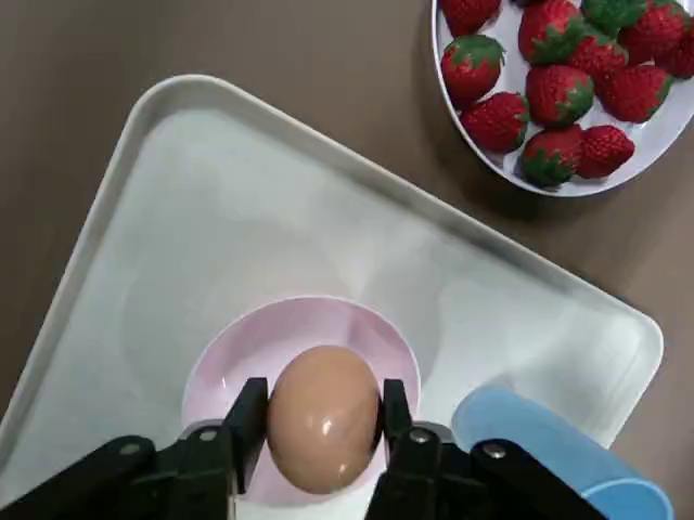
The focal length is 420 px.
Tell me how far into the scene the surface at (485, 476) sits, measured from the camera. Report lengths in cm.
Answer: Depth: 9.6 cm.
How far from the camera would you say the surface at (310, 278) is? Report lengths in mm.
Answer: I'd estimate 242 mm.
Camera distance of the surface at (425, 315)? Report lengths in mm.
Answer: Maybe 266 mm.
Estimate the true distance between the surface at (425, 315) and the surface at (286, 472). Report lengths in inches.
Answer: Around 6.2 in, point to point.
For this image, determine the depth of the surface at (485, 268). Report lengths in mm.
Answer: Roughly 269 mm from the viewpoint.
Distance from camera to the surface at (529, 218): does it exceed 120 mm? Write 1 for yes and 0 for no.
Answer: 1
